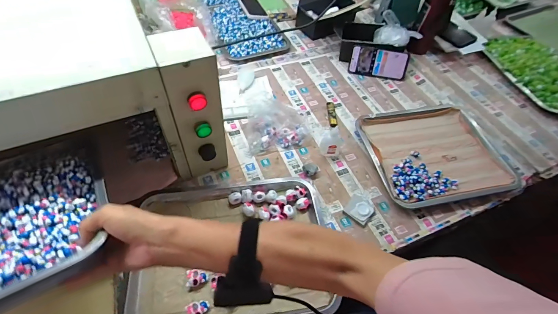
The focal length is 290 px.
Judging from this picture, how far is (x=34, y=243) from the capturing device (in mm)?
343

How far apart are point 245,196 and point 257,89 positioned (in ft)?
1.153

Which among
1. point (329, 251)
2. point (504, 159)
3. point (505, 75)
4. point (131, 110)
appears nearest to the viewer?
point (329, 251)

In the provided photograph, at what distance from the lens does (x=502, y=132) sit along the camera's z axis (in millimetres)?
673

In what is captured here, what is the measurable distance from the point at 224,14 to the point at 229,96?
0.372 metres

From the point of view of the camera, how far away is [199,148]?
1.836ft

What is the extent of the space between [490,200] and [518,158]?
13.4 centimetres

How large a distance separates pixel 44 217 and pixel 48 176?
0.280 ft

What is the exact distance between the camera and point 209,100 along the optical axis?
1.566 feet

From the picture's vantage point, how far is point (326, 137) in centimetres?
64.7

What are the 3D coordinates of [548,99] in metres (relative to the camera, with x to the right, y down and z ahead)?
(0.627, -0.134, 0.684)

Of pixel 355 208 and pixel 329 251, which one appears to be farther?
pixel 355 208

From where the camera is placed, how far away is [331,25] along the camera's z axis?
827 mm

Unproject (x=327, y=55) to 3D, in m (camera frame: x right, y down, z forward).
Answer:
(0.144, -0.305, 0.873)

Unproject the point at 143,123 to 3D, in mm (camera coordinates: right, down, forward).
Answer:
(-297, -73, 633)

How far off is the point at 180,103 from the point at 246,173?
230mm

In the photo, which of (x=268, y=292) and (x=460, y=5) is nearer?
(x=268, y=292)

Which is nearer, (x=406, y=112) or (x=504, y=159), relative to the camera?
(x=504, y=159)

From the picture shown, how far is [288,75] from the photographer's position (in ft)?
2.698

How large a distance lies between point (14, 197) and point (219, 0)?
847 millimetres

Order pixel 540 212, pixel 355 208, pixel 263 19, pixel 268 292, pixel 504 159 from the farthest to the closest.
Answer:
pixel 540 212 → pixel 263 19 → pixel 504 159 → pixel 355 208 → pixel 268 292

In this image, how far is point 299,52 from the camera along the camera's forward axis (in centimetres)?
87.6

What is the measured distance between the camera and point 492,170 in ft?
2.168
